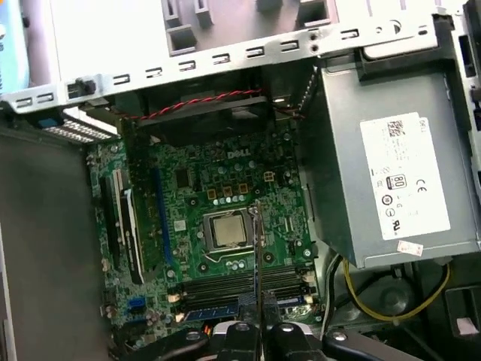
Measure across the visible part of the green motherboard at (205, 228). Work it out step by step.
True span ≈ 24.1 cm
Edges: (100, 241), (306, 217)
Apparent span = √((306 − 100)² + (241 − 217)²) = 207 px
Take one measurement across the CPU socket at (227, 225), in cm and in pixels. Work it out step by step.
True span ≈ 4.4 cm
Edges: (226, 210), (231, 250)
Apparent span = √((231 − 226)² + (250 − 210)²) = 40 px
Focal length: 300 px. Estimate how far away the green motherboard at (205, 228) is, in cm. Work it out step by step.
Distance = focal length × true span / apparent span = 300 × 24.1 / 207 = 34.9 cm
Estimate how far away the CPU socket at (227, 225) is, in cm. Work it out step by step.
Distance = focal length × true span / apparent span = 300 × 4.4 / 40 = 33.0 cm
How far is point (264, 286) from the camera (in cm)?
32.9
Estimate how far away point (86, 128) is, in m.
0.295
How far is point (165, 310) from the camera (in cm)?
33.9
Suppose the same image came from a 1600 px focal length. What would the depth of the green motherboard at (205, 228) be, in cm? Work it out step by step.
Distance = focal length × true span / apparent span = 1600 × 24.1 / 207 = 186.3 cm
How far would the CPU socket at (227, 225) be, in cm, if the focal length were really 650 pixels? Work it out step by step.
Distance = focal length × true span / apparent span = 650 × 4.4 / 40 = 71.5 cm
